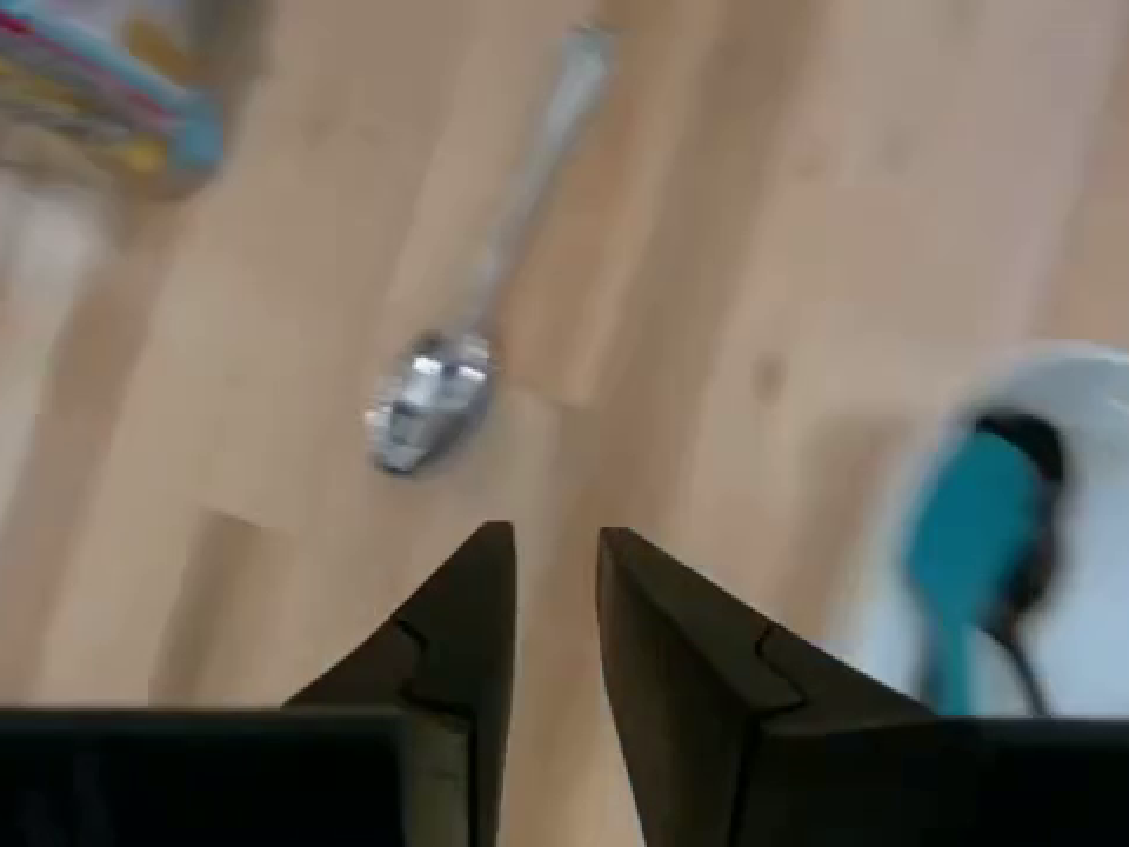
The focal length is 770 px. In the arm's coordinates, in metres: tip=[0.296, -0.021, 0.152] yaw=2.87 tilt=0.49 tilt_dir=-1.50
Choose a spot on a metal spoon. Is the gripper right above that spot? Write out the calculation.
Metal spoon: at (443, 401)
Going straight down, the gripper lands at: (600, 530)
Error right in the picture ≈ -0.054 m
Error up in the picture ≈ 0.045 m
Picture right, in the arm's axes = (cos(yaw), sin(yaw)) = (cos(2.87), sin(2.87)) = (-0.963, 0.268)
Picture up, in the arm's axes = (-sin(yaw), cos(yaw)) = (-0.268, -0.963)
Move = error right × picture right + error up × picture up = -0.054 × (-0.963, 0.268) + 0.045 × (-0.268, -0.963) = (0.040, -0.058) m
Goal = tip + move = (0.296, -0.021) + (0.040, -0.058) = (0.336, -0.079) m
Length of the move = √(0.040² + (-0.058)²) = 0.070 m
Lined up (within 0.02 m)? 0.070 ≥ 0.02, so no
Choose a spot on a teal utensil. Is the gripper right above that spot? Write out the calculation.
Teal utensil: at (979, 542)
Going straight down, the gripper lands at: (600, 530)
Error right in the picture ≈ 0.121 m
Error up in the picture ≈ -0.003 m
Picture right, in the arm's axes = (cos(yaw), sin(yaw)) = (cos(2.87), sin(2.87)) = (-0.963, 0.268)
Picture up, in the arm's axes = (-sin(yaw), cos(yaw)) = (-0.268, -0.963)
Move = error right × picture right + error up × picture up = 0.121 × (-0.963, 0.268) + (-0.003) × (-0.268, -0.963) = (-0.116, 0.035) m
Goal = tip + move = (0.296, -0.021) + (-0.116, 0.035) = (0.180, 0.014) m
Length of the move = √((-0.116)² + 0.035²) = 0.121 m
Lined up (within 0.02 m)? 0.121 ≥ 0.02, so no
